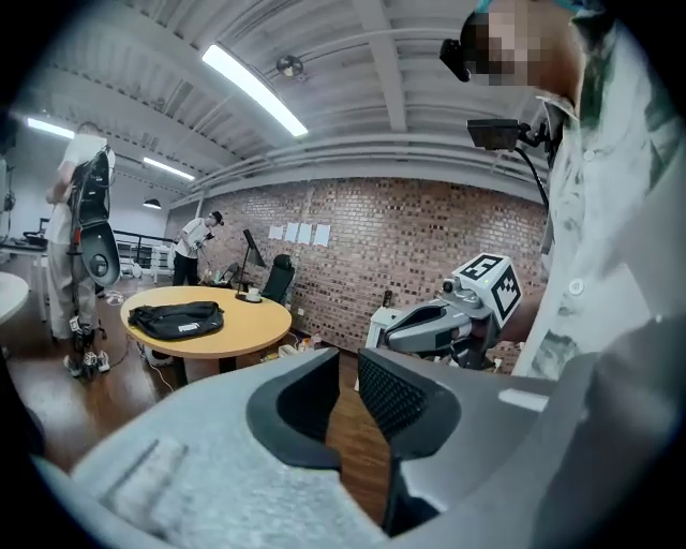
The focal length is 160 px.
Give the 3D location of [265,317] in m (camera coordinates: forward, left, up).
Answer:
(0.936, 0.501, -0.281)

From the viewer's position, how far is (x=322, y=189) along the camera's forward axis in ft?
8.149

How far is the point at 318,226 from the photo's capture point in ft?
8.048

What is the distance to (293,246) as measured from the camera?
260.4 centimetres

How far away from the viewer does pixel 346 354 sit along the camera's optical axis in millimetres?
2158

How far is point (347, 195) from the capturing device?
7.595ft

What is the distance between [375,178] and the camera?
218.5 centimetres

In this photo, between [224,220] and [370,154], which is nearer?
[370,154]

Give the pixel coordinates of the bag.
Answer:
(177, 320)

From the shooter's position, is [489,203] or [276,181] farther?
[276,181]

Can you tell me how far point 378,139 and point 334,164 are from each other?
1.018 metres

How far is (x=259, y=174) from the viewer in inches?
121.25

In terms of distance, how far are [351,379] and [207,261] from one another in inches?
183.69

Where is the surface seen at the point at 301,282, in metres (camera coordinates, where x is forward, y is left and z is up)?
(2.509, 0.688, -0.148)

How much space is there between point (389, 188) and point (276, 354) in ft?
8.413

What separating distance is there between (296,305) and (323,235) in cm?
119.0

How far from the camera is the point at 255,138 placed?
2.222 m
